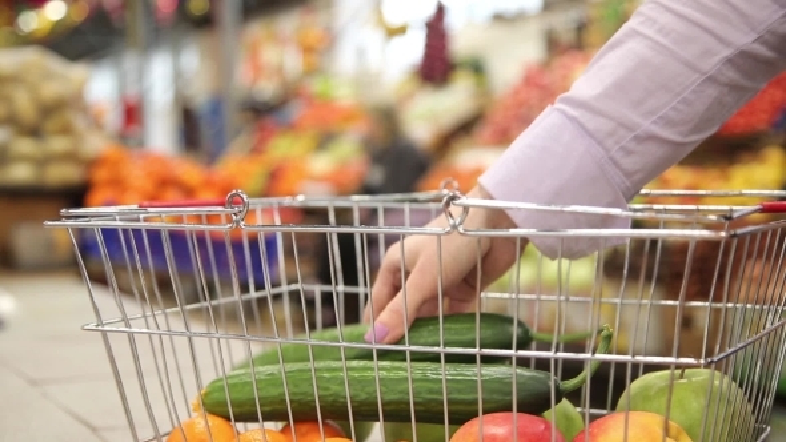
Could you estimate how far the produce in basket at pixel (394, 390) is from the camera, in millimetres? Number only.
693
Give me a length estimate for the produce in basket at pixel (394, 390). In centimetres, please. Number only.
22.0
